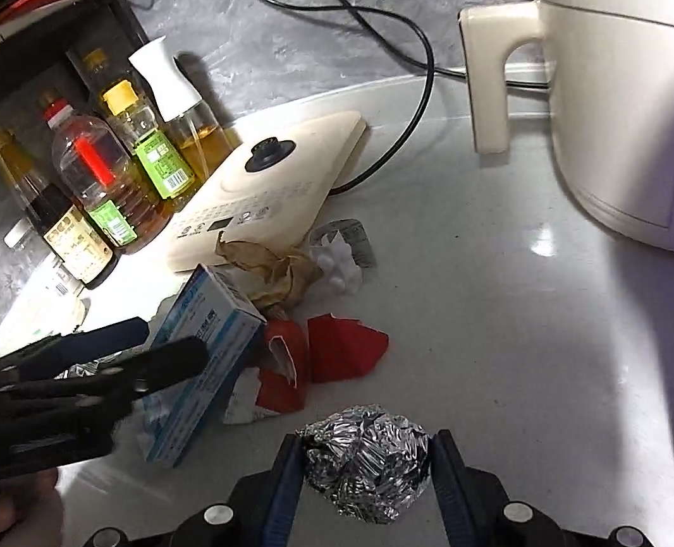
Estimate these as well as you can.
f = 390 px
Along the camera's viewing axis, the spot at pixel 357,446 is 10.3 centimeters out.
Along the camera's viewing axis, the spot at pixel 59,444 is 10.1 centimeters out.
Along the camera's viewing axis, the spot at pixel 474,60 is 21.5 centimeters out.
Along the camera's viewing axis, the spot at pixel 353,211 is 30.4 centimeters out.
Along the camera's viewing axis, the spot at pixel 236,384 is 19.8 centimeters out.
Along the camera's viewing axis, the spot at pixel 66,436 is 10.3 centimeters out.
